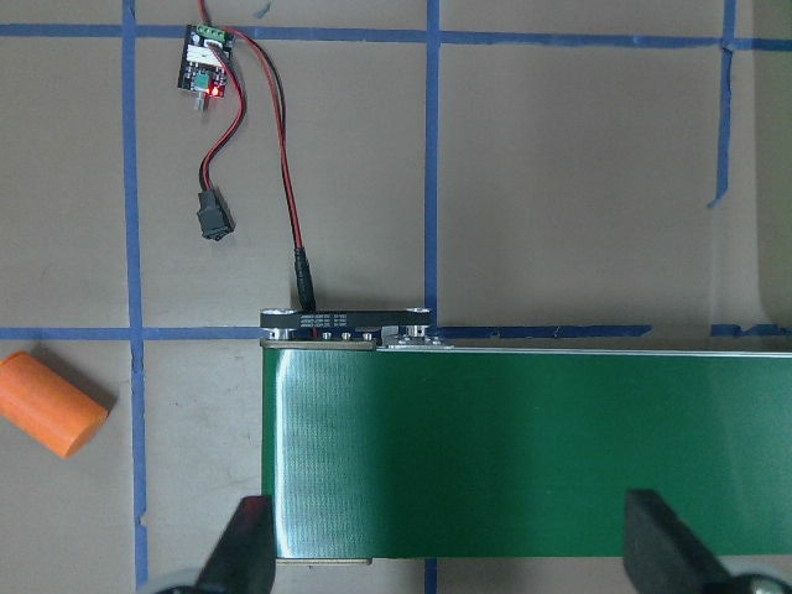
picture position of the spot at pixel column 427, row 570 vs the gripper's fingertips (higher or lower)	Lower
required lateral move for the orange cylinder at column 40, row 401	Left
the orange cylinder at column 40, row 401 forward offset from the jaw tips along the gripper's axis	25.9 cm
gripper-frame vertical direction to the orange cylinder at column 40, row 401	Down
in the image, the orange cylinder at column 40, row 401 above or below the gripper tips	Above
